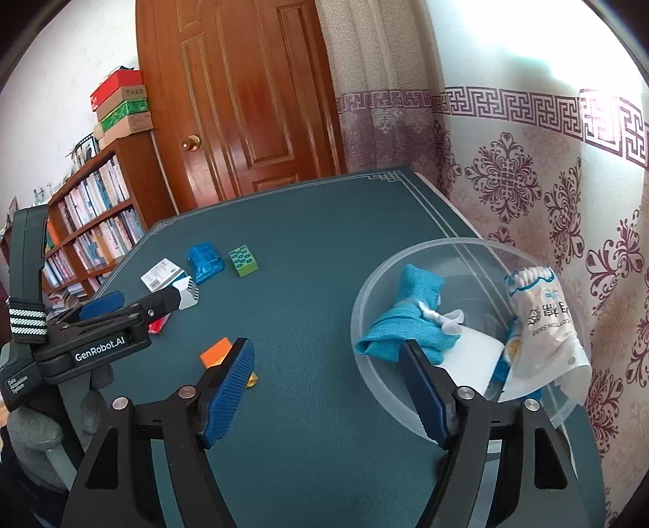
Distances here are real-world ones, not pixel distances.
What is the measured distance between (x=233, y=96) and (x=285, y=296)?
2.954ft

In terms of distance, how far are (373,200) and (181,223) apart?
49.8 centimetres

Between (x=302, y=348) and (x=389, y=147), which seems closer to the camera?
(x=302, y=348)

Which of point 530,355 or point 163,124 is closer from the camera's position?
point 530,355

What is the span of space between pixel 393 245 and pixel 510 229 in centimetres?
21.9

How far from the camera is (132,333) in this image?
10.2 cm

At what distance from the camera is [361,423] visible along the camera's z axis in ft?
0.528

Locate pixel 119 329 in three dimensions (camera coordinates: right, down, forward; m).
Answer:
(-0.108, 0.028, 0.095)

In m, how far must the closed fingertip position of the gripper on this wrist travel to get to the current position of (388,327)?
0.050

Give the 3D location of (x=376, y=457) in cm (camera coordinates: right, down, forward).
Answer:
(3.5, 12.7, 13.8)

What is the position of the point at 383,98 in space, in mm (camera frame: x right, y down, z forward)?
(137, -416, 470)

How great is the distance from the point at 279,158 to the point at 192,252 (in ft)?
2.237

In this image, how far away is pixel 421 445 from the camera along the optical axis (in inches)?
5.36

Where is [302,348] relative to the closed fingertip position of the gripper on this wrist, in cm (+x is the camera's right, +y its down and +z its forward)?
(-2.3, 3.3, 9.9)

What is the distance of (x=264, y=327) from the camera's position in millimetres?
257

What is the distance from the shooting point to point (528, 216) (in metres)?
0.276

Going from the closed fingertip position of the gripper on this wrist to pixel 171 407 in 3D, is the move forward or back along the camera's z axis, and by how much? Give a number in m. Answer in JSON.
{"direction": "back", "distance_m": 0.068}

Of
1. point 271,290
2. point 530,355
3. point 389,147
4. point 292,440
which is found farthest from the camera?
point 389,147

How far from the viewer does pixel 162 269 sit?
0.364 meters

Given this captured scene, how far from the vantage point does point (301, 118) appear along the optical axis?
818 mm

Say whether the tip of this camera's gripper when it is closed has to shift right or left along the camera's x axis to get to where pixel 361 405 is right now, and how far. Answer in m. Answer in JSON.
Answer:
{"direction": "right", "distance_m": 0.027}

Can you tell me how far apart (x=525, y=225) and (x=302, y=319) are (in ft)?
1.172

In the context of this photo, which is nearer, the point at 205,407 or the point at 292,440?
the point at 205,407

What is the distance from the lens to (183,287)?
0.964ft

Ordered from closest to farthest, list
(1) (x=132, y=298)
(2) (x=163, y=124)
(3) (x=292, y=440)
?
1. (3) (x=292, y=440)
2. (1) (x=132, y=298)
3. (2) (x=163, y=124)

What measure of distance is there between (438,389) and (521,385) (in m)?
0.109

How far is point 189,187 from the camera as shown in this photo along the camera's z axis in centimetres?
95.2
